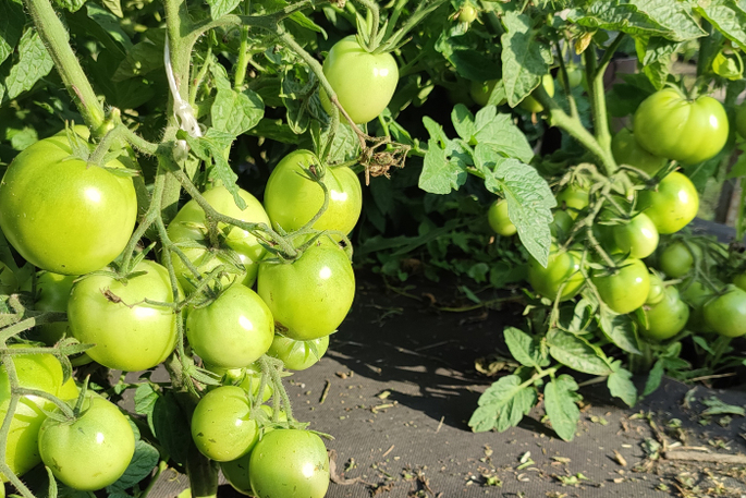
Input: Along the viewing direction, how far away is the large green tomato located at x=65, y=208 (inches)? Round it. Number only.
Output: 22
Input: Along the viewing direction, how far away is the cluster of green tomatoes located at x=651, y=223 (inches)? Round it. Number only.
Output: 40
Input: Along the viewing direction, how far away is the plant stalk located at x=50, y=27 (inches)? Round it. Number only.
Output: 23
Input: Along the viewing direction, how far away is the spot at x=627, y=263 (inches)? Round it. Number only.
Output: 39
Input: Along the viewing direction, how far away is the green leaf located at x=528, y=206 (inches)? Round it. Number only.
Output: 34
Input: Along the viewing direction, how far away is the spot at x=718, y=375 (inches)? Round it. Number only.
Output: 45
